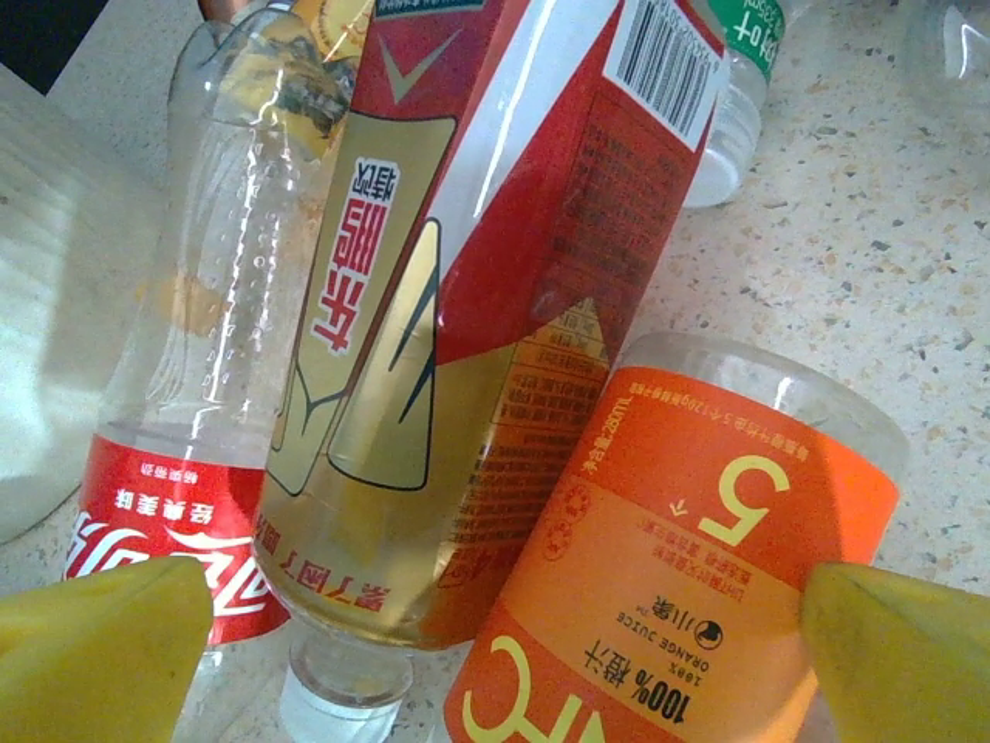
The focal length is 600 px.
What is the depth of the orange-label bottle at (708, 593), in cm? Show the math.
Real size: about 4.6 cm
Opposite edges: (544, 511), (802, 641)
Size in the image = sqrt((802 - 544)^2 + (641 - 511)^2) = 289 px
Depth = focal length * real size / size in the image = 600 * 4.6 / 289 = 9.6 cm
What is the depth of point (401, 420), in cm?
11.4
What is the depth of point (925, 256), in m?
0.146
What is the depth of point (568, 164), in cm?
10.7
